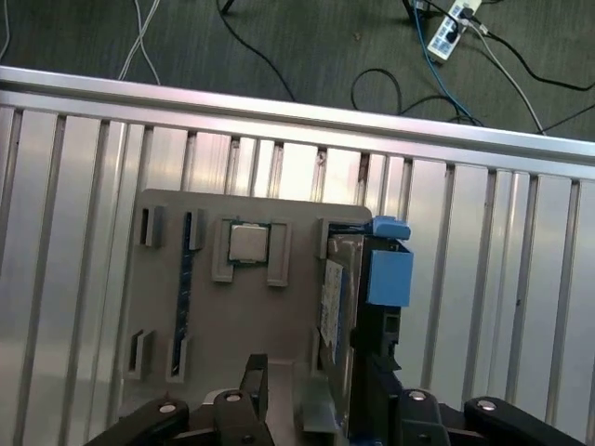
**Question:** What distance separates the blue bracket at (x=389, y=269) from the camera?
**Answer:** 177 millimeters

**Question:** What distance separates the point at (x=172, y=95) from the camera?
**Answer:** 336 millimeters

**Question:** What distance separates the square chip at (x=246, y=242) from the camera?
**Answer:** 317 millimeters

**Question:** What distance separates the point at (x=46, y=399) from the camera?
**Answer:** 328 millimeters

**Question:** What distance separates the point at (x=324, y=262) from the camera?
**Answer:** 316 millimeters

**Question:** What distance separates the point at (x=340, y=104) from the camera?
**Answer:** 1199 millimeters

